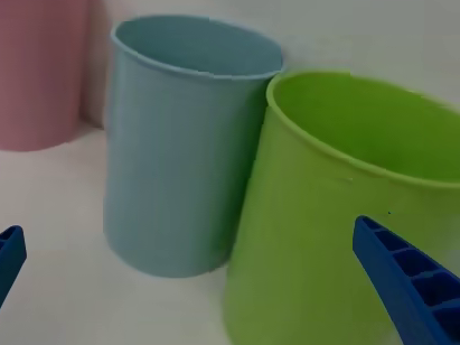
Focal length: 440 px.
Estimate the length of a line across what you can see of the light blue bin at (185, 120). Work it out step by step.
Actual size ≈ 26.8 cm
Edge pixels: (182, 276), (199, 16)
Size in the image = √((199 − 182)² + (276 − 16)²) = 261 px
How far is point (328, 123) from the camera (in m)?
0.400
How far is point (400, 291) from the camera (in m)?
0.108
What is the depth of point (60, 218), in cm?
48.2
